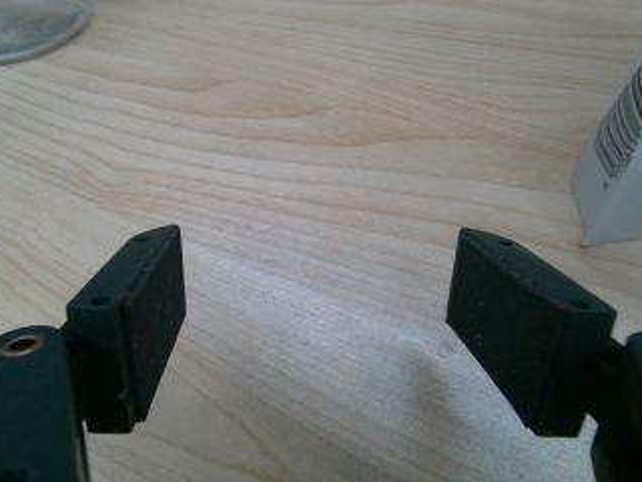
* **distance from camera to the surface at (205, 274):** 13.5 cm
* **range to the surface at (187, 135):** 17.5 cm
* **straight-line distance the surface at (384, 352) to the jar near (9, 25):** 23.1 cm
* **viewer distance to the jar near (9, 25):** 19.9 cm
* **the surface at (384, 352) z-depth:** 12.0 cm
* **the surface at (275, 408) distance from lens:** 11.1 cm
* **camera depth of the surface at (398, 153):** 16.6 cm
